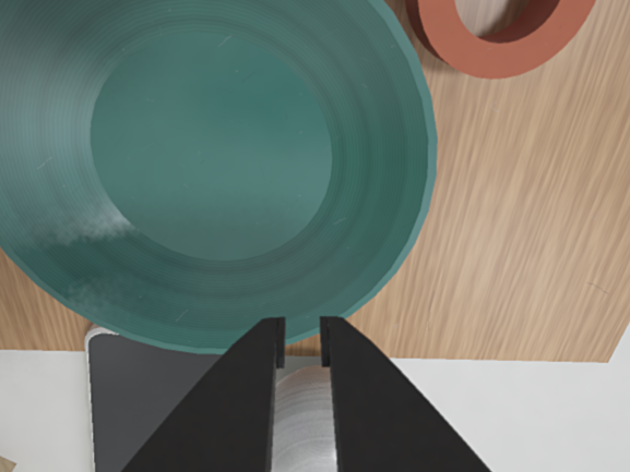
The vector from the plate at (200,147) to the phone at (131,396) has a length of 12.9 centimetres.
The range from the camera to the plate at (200,147) is 16.2 centimetres.
The depth of the ball at (305,435) is 17.7 centimetres.
Between the phone at (131,396) and the spot at (349,93), the lens is nearest to the spot at (349,93).
The distance of the spot at (78,133) from the ball at (305,435) is about 13.9 centimetres.
